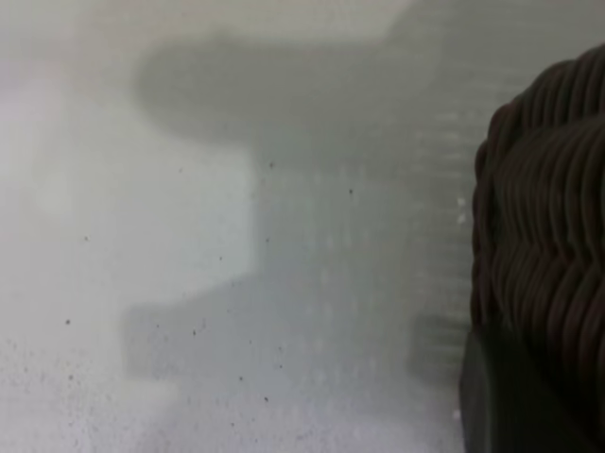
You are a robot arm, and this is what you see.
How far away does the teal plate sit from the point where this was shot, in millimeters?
Can't see any teal plate.
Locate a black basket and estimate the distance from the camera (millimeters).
[548, 237], 123 mm
